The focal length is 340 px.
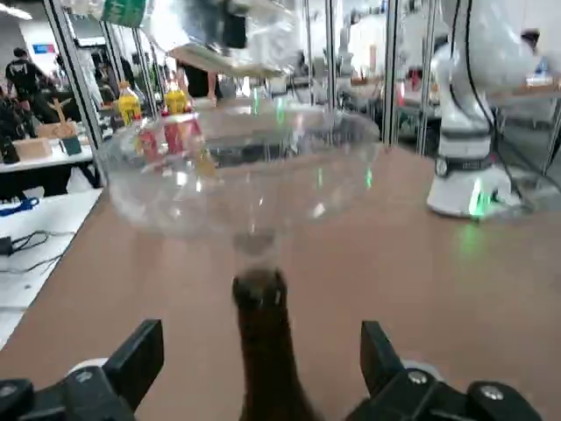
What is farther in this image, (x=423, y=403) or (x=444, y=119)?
(x=444, y=119)

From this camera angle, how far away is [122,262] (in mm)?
783

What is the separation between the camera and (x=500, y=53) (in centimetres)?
69.2

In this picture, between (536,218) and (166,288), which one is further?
(536,218)

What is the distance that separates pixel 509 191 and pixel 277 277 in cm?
86.9

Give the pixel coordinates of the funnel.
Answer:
[241, 170]

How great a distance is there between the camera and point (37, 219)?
1.065m

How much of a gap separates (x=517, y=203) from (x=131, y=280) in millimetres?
915

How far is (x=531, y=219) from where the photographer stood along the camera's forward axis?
0.786 meters

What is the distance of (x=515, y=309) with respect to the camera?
53.9 cm

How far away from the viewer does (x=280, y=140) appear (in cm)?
30.7

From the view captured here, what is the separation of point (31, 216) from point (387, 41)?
1535mm

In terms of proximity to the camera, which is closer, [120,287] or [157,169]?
[157,169]

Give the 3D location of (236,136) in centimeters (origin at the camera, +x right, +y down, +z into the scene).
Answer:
(-4.2, -7.2, 31.3)

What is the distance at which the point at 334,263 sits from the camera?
0.703 metres

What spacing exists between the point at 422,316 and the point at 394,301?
53mm

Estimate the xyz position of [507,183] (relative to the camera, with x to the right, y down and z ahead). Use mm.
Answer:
(558, -78, 837)

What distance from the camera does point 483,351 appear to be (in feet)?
1.553
